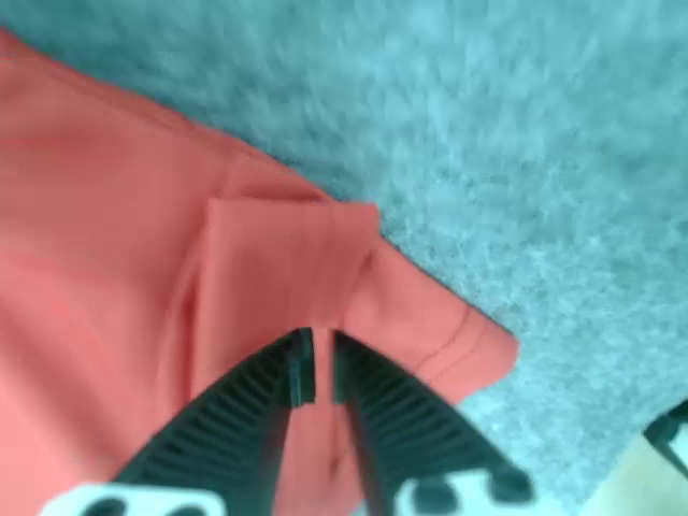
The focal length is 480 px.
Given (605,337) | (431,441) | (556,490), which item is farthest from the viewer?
(556,490)

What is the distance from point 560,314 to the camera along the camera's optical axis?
131mm

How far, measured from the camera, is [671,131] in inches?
4.48

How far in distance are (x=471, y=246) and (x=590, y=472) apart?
0.311 ft

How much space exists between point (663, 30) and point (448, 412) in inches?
3.70

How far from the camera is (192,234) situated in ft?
0.391

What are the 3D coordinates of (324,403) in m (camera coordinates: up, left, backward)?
(-0.042, 0.005, -0.142)

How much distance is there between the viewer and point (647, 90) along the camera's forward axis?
11.0 centimetres

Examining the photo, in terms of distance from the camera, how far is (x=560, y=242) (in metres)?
0.124

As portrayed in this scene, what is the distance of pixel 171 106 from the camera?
0.111 m

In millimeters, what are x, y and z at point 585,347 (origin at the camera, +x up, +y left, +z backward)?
(-25, -67, -135)

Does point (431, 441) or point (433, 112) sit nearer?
point (431, 441)

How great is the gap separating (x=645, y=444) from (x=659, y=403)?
0.022 metres

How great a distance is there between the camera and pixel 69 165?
11.1cm

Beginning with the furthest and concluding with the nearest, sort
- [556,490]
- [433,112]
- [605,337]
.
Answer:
1. [556,490]
2. [605,337]
3. [433,112]

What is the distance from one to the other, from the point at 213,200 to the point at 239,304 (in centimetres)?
2.8

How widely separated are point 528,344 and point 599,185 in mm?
47

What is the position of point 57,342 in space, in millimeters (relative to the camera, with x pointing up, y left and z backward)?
(-23, 77, -132)

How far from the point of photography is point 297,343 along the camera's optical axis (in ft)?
0.404

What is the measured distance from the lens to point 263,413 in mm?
99

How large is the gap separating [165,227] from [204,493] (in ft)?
0.209

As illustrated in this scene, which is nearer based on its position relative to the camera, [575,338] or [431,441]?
[431,441]

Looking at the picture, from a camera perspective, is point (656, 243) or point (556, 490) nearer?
point (656, 243)
